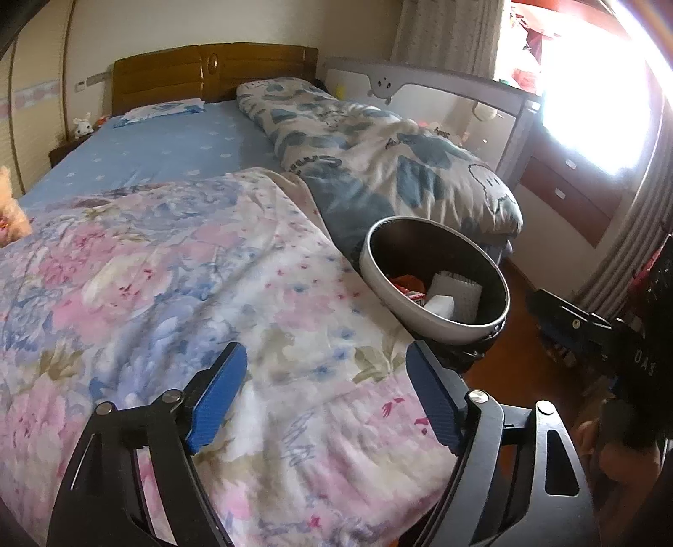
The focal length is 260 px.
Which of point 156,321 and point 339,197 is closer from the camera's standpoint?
point 156,321

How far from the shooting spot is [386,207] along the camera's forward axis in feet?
1.29

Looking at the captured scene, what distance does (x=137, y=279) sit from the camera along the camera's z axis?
0.732 feet

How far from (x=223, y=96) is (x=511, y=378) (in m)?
2.67

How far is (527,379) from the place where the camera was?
0.89 meters

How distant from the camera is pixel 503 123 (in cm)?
63.2

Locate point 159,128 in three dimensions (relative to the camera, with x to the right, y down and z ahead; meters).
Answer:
(-0.869, -0.779, 1.004)

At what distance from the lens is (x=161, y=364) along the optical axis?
0.544ft

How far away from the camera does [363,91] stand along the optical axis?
1332 millimetres

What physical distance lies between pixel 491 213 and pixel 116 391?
0.65m

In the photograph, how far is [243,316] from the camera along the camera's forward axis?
0.704ft

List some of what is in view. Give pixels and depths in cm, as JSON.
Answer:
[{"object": "bed", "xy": [168, 143], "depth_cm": 81.2}, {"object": "floral quilt", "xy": [168, 274], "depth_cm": 23.6}]

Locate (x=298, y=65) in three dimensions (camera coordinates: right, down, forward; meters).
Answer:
(-0.216, -1.807, 1.677)

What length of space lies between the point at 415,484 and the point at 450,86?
1.23 m

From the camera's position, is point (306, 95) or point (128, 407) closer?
point (128, 407)

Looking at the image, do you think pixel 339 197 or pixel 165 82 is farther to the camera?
pixel 165 82

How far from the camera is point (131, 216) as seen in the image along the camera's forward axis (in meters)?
0.30

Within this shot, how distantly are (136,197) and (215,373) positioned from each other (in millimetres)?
411
